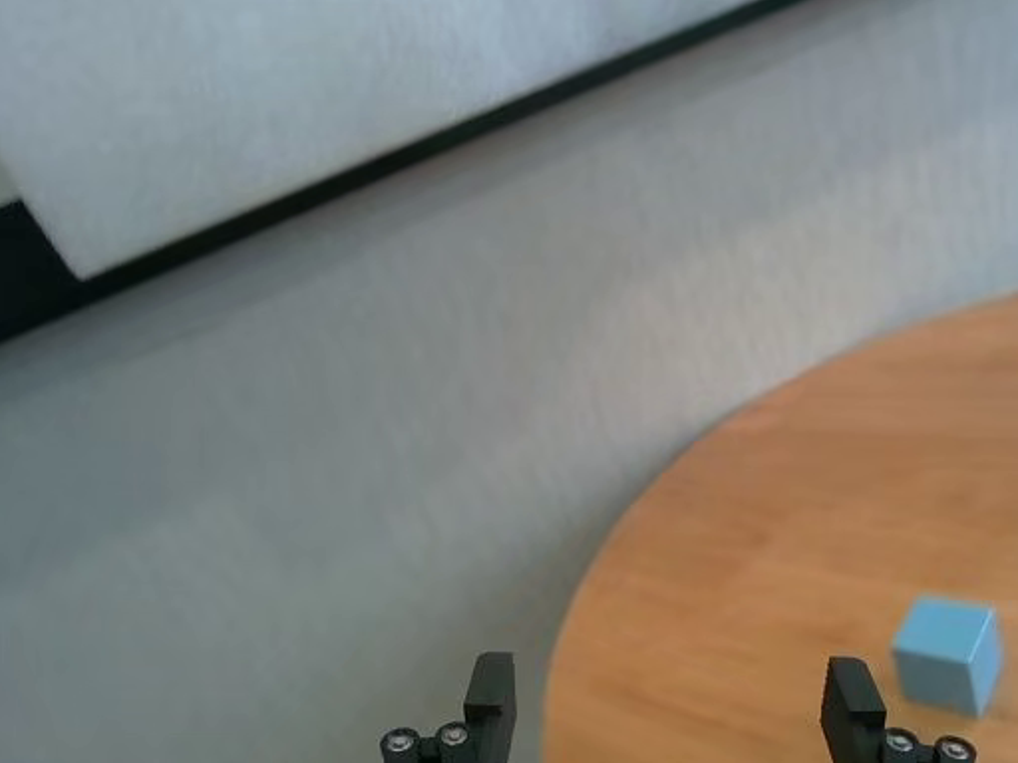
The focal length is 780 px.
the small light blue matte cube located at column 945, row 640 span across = 4.4 centimetres.
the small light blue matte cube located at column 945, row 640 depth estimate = 29.1 centimetres.
